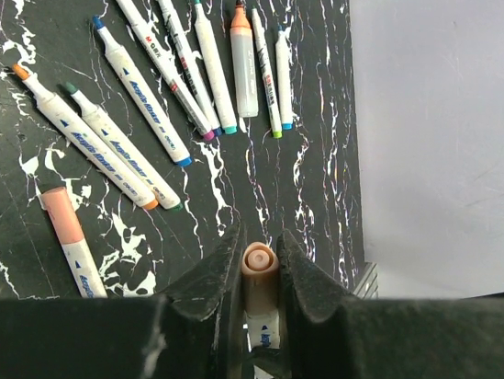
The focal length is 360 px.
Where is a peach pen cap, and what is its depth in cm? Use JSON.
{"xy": [55, 200], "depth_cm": 18.9}
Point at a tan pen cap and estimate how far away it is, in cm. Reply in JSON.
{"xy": [259, 259], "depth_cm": 11.8}
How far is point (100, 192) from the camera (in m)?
0.220
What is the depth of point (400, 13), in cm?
59.3
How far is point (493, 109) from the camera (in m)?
0.566
